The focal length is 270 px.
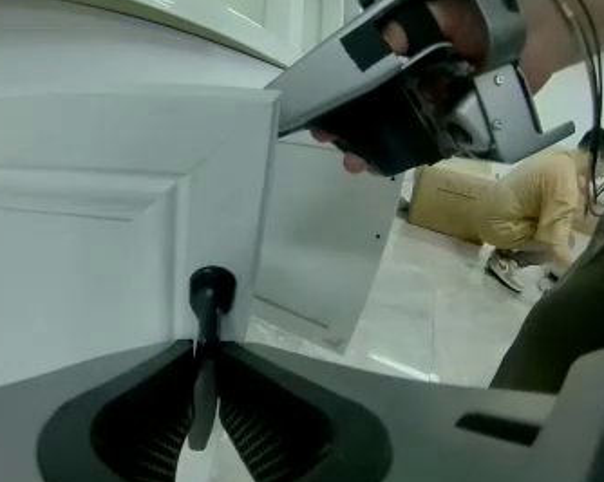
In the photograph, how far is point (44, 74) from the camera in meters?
0.133

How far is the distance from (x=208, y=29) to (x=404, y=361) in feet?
3.323

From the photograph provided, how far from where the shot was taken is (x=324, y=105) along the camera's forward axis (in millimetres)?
139

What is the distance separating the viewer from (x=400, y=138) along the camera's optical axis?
181 millimetres

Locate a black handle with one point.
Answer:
(212, 291)

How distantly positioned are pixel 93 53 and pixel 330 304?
1.791ft

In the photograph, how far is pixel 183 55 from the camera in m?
0.269

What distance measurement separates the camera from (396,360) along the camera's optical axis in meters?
0.906

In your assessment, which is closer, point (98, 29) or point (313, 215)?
point (98, 29)

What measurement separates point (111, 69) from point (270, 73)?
1.155 ft

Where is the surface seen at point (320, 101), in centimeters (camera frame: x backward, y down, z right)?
(-13.8, -7.2, 1.3)

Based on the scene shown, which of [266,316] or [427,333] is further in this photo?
[427,333]

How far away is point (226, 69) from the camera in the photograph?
357mm

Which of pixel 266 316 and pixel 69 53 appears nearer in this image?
pixel 69 53

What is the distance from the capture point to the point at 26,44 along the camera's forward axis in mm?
108

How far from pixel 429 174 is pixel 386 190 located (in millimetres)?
1757

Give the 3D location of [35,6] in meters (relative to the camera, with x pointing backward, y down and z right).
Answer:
(-0.100, -0.192, -0.194)

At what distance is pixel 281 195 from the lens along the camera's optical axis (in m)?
0.520
